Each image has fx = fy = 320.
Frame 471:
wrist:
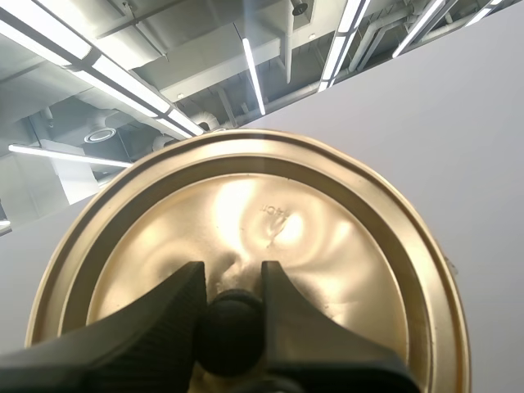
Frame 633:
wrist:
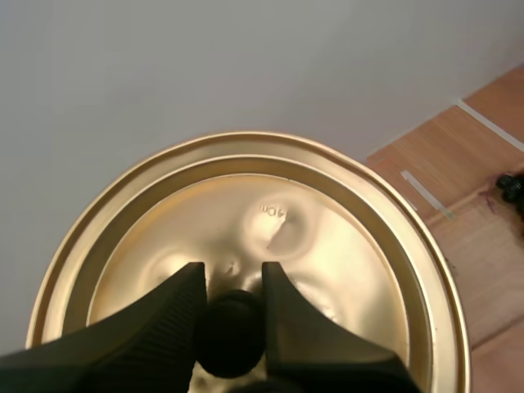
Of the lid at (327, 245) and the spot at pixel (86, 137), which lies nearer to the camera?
the lid at (327, 245)
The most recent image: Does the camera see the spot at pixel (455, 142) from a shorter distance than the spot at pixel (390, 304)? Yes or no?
no
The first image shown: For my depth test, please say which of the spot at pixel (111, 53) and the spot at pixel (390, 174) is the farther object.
the spot at pixel (111, 53)
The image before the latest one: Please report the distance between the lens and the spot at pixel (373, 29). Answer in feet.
about 8.4 feet
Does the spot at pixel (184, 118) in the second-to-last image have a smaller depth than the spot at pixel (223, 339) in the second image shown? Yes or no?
no
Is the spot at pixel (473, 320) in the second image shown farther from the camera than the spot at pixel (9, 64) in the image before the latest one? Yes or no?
no
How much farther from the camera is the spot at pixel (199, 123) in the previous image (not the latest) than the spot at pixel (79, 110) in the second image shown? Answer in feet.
8.7 feet
